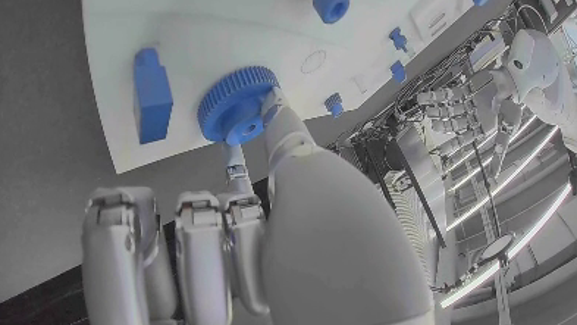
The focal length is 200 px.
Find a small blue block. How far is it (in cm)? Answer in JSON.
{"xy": [151, 96], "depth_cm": 5.9}
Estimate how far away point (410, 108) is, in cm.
64.5
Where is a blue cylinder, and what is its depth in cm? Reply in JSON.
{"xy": [331, 0], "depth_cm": 6.0}
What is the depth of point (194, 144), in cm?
15.6
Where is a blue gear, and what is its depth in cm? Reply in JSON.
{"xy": [229, 112], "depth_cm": 12.0}
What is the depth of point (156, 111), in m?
0.061
